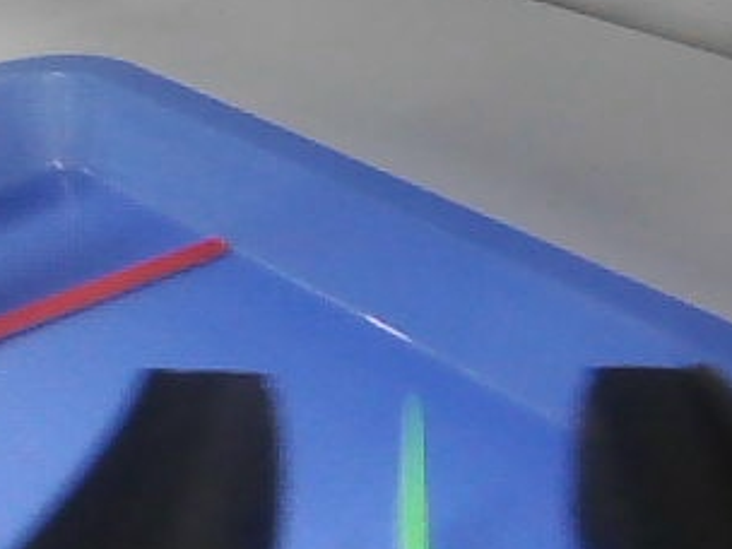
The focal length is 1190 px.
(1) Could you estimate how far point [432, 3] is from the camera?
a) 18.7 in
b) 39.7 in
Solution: a
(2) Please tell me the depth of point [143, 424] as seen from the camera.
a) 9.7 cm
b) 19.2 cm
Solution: a
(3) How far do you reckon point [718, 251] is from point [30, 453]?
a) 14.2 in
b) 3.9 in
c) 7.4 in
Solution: c
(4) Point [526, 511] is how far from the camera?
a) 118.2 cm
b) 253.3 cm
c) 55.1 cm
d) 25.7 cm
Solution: d
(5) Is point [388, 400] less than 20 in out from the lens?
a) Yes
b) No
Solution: a
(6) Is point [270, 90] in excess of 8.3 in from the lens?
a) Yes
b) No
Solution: a
